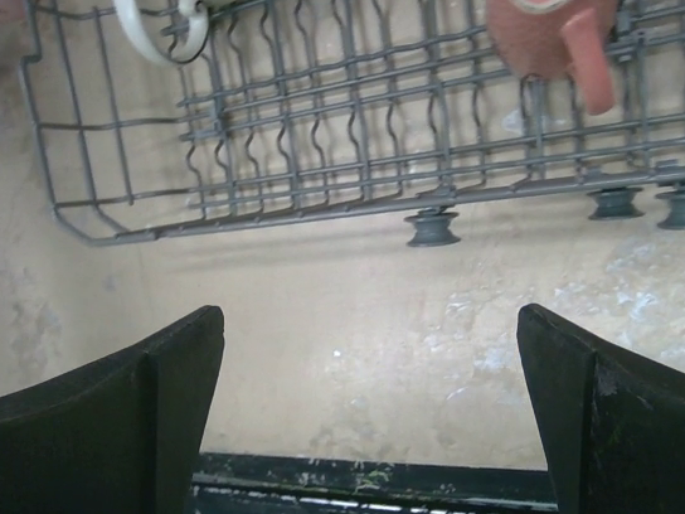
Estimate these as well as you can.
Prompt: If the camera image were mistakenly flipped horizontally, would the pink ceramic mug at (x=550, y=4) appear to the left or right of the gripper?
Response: left

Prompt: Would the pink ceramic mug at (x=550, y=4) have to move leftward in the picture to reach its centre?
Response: yes

